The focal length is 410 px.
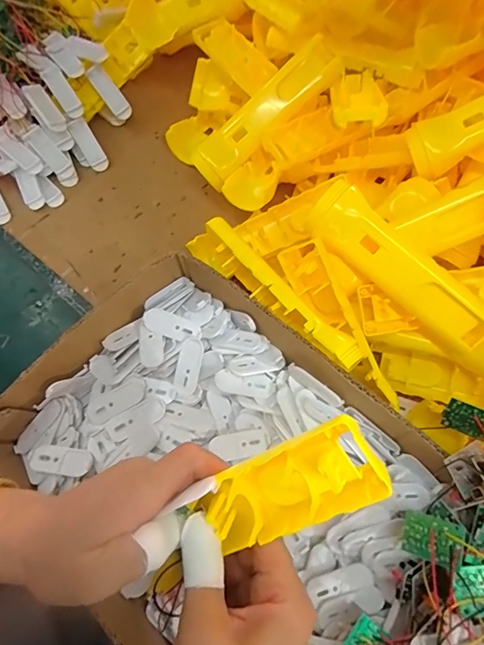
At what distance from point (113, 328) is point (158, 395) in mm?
70

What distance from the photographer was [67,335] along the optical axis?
0.321m

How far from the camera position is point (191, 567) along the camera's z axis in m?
0.212

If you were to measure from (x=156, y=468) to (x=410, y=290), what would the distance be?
0.744 feet

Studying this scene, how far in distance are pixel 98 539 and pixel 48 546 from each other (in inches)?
1.13

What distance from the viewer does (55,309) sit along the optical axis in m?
0.419

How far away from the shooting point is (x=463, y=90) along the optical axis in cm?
39.6

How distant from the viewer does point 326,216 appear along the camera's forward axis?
31.5cm

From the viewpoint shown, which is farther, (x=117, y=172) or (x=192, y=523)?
(x=117, y=172)

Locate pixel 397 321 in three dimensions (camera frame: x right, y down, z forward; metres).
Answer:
(0.131, -0.001, 0.345)

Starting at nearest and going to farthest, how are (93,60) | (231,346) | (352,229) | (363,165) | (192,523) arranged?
(192,523) < (352,229) < (231,346) < (363,165) < (93,60)

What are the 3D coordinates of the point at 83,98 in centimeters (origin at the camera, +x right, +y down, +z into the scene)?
(-17.7, -25.1, 46.0)

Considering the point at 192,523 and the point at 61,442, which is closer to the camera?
the point at 192,523

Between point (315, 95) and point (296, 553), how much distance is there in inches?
15.78

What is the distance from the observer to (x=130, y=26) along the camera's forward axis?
0.455 meters

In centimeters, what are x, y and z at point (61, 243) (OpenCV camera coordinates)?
(-19.2, -8.4, 43.6)

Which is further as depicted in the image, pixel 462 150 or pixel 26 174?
pixel 26 174

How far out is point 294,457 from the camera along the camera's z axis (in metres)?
0.208

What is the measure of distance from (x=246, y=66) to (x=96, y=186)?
20.9 cm

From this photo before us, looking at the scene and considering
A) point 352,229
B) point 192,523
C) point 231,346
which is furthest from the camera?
point 231,346

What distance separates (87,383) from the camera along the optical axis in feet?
1.157

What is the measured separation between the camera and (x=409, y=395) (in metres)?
0.370

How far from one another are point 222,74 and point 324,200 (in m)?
0.248
